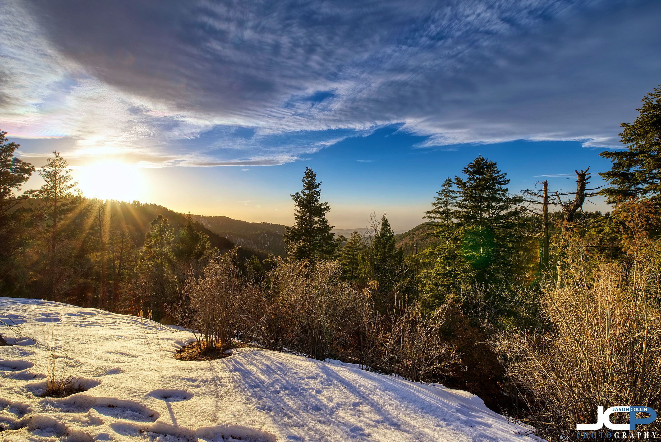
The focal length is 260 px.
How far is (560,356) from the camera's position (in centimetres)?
330

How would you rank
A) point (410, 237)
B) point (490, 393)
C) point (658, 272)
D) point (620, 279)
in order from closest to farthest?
point (620, 279) → point (658, 272) → point (490, 393) → point (410, 237)

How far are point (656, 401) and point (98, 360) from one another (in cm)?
630

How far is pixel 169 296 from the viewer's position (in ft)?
61.1

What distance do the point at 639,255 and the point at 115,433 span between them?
18.1 ft

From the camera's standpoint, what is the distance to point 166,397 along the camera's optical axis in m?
2.73

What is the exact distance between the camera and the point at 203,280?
5285 millimetres

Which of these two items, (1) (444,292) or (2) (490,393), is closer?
(2) (490,393)

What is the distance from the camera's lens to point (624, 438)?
92.9 inches

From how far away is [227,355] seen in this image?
4.28 meters

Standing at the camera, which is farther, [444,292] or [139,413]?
[444,292]

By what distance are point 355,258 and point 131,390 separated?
99.3ft

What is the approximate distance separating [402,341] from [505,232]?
1565 cm

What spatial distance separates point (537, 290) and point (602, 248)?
374 cm

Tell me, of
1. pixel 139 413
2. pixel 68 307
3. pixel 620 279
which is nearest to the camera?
pixel 139 413

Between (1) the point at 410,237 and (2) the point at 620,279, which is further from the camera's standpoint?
(1) the point at 410,237

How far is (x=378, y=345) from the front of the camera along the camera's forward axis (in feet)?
19.3

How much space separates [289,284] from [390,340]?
2.51 meters

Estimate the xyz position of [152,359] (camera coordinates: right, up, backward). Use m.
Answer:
(-2.53, -1.98, -3.73)

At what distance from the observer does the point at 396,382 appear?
3.69 metres

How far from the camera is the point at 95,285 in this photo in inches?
900

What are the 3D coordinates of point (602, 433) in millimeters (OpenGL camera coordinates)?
(2650, -2070, -2547)

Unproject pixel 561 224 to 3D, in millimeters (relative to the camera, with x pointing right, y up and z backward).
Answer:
(7004, -104, -7914)
